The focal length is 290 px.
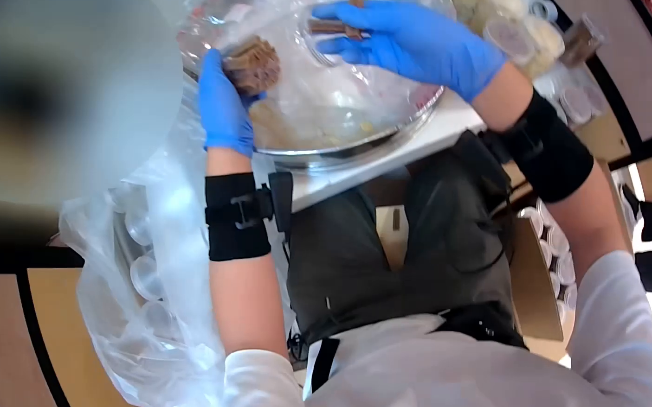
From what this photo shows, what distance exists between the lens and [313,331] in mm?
478

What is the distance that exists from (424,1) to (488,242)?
0.406 metres

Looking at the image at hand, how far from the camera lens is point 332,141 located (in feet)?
1.376

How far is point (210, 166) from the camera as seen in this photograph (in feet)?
0.973

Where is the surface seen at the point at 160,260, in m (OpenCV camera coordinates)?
(-0.210, 0.067, 0.311)

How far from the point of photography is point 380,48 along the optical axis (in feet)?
0.814

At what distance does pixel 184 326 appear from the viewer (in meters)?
0.293

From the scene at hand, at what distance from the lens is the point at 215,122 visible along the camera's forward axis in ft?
0.958

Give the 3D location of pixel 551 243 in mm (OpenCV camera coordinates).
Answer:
(497, 77, 479)

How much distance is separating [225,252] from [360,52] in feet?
0.851

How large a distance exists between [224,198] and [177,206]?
8.1 cm

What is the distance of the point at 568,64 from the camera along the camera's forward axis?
0.395m

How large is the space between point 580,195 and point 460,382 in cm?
22.3

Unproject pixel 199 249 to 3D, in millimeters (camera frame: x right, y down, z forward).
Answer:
(-165, 57, 342)

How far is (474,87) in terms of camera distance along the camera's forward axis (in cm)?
21.0

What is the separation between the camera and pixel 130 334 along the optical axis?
27.5 cm

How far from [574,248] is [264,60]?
1.358 ft
